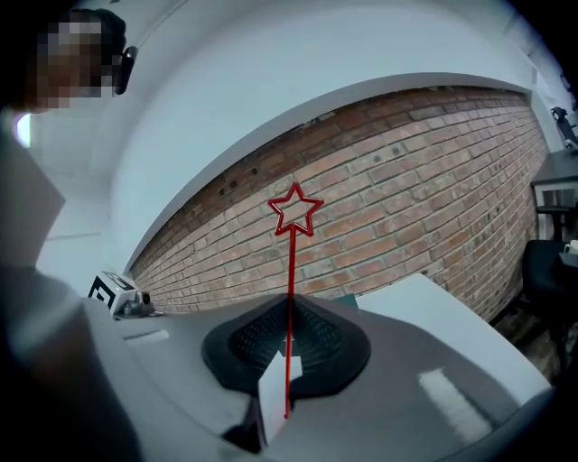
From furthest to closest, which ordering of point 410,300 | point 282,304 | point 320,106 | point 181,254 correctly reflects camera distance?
1. point 181,254
2. point 320,106
3. point 410,300
4. point 282,304

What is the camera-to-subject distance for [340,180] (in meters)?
0.454

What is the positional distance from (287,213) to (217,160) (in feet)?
1.113

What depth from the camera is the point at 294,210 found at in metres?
0.510

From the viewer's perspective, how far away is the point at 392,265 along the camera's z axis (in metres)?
0.422

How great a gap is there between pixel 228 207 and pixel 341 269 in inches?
21.83

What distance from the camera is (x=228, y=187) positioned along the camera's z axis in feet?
1.925

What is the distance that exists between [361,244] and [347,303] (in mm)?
207

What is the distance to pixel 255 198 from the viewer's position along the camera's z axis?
55.3 cm

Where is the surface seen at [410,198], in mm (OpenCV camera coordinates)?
(427, -107, 388)

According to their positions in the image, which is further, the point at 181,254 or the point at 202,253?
the point at 181,254

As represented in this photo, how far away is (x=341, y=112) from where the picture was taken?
423mm

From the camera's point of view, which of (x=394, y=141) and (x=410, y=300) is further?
(x=394, y=141)

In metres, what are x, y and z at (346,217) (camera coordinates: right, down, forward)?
(0.196, -0.039, 0.459)

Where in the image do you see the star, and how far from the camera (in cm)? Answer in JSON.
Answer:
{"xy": [294, 208], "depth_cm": 51.0}

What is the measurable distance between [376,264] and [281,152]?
565 mm

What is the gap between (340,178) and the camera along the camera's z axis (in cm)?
45.4

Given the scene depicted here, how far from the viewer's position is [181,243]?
2.380ft

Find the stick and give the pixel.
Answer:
(290,298)
